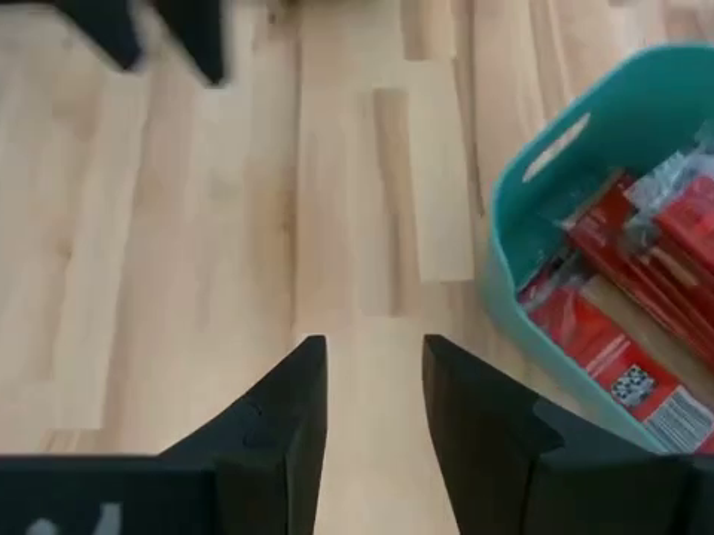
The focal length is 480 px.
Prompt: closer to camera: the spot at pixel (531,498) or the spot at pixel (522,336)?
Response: The spot at pixel (531,498)

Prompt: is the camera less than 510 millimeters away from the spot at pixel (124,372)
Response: Yes

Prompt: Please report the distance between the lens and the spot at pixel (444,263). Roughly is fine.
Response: 365 millimeters

